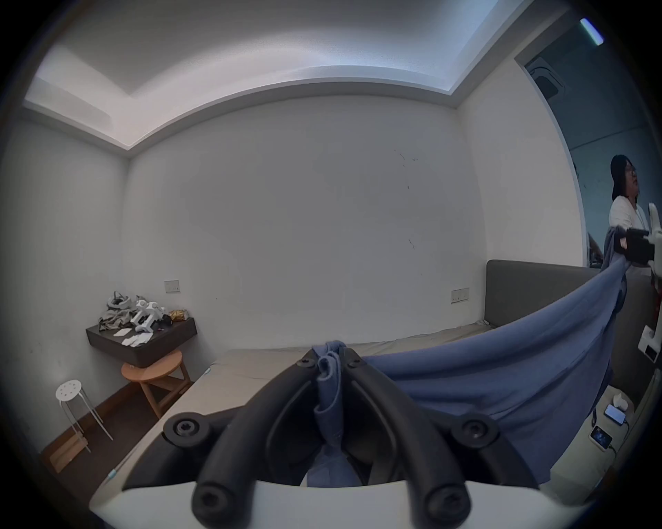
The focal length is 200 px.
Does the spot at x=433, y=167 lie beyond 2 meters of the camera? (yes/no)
no

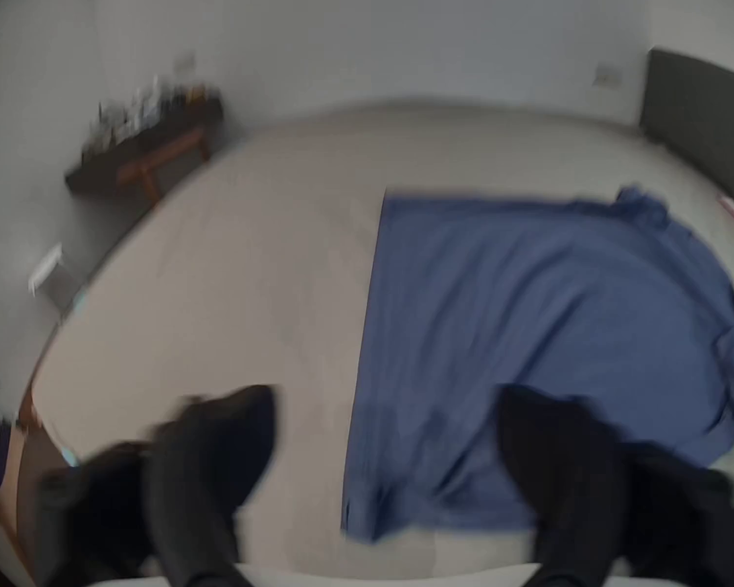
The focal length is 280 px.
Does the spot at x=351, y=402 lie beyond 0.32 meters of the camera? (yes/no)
no

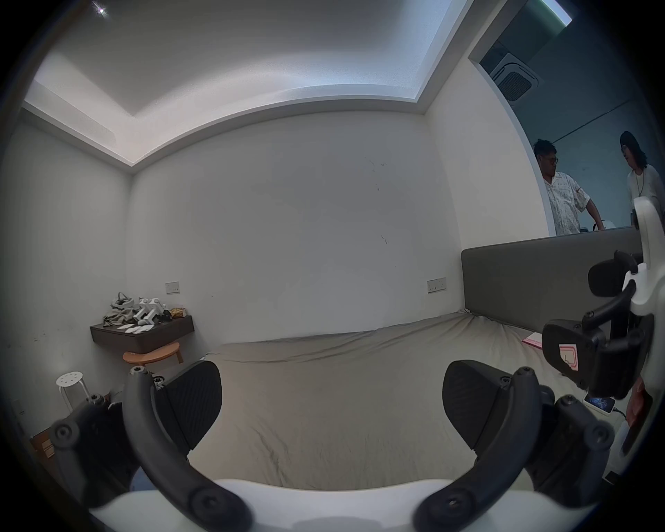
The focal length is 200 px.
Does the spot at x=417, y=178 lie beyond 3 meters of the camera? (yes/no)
no

